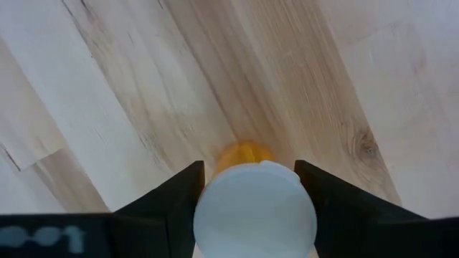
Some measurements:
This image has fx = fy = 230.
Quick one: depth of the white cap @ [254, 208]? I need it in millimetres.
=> 83
